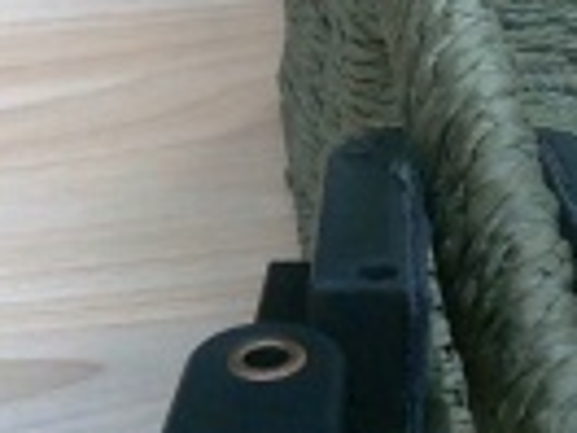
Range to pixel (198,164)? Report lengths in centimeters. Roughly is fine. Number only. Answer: 23
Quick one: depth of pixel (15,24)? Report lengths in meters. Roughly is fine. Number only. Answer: 0.26
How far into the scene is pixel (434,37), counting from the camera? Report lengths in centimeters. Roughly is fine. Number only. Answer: 10
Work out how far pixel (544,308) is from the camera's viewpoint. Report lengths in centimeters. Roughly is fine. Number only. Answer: 8
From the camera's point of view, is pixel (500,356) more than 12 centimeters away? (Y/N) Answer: N
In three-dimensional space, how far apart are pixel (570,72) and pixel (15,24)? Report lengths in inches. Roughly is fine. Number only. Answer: 6
